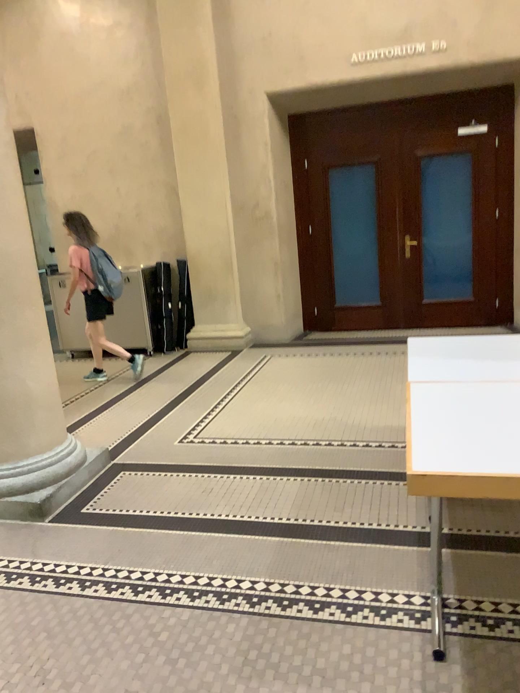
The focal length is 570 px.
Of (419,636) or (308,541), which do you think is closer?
(419,636)

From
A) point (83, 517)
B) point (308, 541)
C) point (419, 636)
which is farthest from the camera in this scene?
point (83, 517)

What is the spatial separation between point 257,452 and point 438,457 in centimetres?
211

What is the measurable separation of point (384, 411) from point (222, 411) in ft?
4.10

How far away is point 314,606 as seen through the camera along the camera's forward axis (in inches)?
86.7

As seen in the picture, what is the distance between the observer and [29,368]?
3.15 metres

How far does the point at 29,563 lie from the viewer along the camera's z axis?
265cm

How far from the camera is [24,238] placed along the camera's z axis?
3104mm

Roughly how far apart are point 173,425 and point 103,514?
1.32 metres

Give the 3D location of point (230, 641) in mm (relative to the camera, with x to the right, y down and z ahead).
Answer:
(-103, 1090, 2068)

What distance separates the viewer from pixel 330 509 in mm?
2900

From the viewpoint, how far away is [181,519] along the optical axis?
2.92 meters

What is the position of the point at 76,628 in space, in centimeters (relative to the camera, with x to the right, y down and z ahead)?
(-70, 111, 220)

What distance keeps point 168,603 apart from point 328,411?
2262mm

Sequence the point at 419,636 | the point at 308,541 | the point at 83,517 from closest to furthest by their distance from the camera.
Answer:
the point at 419,636
the point at 308,541
the point at 83,517

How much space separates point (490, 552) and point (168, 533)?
1.47m

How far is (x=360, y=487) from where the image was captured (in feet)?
10.2

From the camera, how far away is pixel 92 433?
13.8ft

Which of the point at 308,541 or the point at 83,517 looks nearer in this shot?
the point at 308,541

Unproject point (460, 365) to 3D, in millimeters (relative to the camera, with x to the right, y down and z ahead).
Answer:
(909, 120, 2592)

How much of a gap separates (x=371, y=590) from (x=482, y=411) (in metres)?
0.85

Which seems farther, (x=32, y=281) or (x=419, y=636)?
(x=32, y=281)

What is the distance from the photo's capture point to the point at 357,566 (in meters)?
2.42
